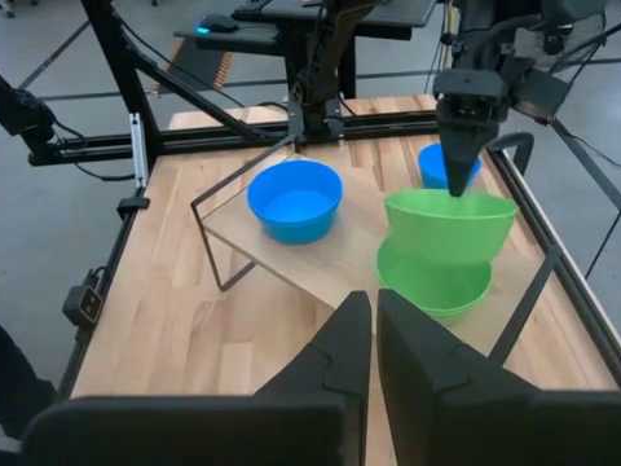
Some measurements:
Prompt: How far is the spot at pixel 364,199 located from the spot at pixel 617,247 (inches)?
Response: ~67.0 in

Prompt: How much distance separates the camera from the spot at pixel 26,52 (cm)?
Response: ~374.3 cm

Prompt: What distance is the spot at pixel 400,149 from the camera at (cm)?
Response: ~90.5 cm

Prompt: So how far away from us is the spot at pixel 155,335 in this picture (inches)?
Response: ~24.8 in

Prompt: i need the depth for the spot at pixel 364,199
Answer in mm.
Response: ~588 mm

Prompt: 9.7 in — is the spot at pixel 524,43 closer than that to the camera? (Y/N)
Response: N

